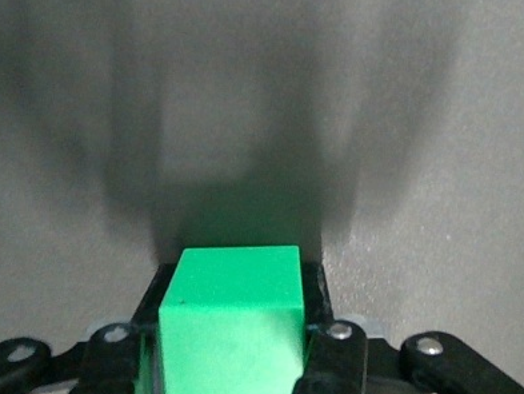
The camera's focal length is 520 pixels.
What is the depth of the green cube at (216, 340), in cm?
12.3
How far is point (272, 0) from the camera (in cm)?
13.5
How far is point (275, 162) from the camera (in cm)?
15.0
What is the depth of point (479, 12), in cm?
13.4
